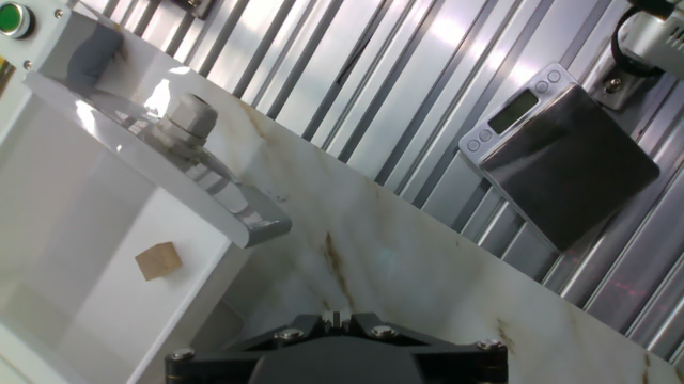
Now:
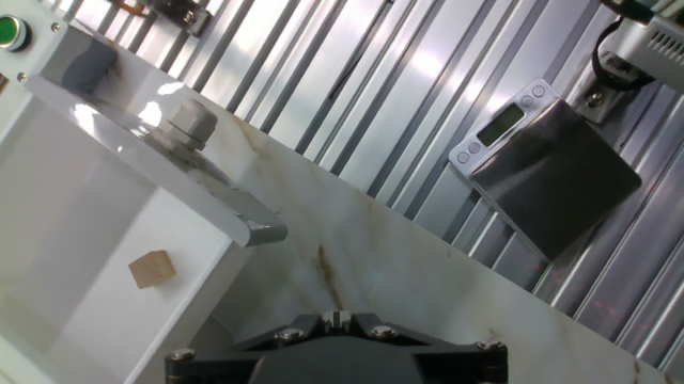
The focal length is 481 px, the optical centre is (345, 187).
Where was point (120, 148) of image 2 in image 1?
[119, 147]
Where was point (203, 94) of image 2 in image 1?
[210, 78]
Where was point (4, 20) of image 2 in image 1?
[8, 7]
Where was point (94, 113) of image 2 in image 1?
[93, 111]
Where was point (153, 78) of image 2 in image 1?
[159, 63]
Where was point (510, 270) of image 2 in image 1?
[519, 260]
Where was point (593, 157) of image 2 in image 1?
[610, 145]
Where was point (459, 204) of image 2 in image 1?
[469, 192]
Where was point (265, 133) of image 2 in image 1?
[272, 119]
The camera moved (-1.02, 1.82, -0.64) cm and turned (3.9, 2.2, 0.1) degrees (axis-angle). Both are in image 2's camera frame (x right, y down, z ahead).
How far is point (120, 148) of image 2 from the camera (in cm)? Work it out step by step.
Match in image 1: (119, 147)
Lens distortion: small
Without the rotation = (119, 147) rotated by (-3.9, -2.2, -0.1) degrees = (97, 180)
Shift in y = 180 − 148 = 32 px
Pixels from centre = 180 − 187 = -7 px
Depth = (focal length × move down − pixels from centre × move ahead) / shift = (481 × 1.82 − (-7) × (-0.64)) / 32 = (875.42 − 4.48) / 32 = 870.94 / 32 = 27.2 cm
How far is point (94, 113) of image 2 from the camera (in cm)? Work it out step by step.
Match in image 1: (93, 111)
Lens distortion: small
Without the rotation = (93, 111) rotated by (-3.9, -2.2, -0.1) degrees = (71, 143)
Shift in y = 143 − 113 = 30 px
Pixels from centre = 143 − 187 = -44 px
Depth = (focal length × move down − pixels from centre × move ahead) / shift = (481 × 1.82 − (-44) × (-0.64)) / 30 = (875.42 − 28.16) / 30 = 847.26 / 30 = 28.2 cm
